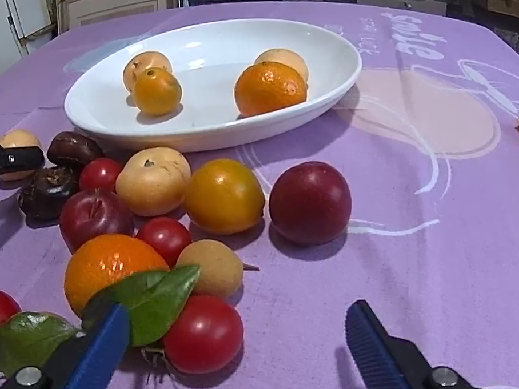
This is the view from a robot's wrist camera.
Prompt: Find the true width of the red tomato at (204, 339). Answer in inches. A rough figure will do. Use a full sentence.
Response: The width across the red tomato at (204, 339) works out to 1 in.

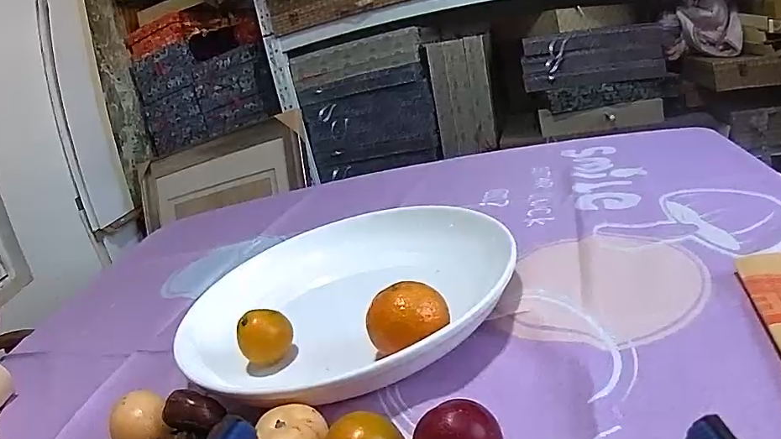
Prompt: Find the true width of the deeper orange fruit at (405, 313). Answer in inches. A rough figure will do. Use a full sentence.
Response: The width across the deeper orange fruit at (405, 313) works out to 2 in.

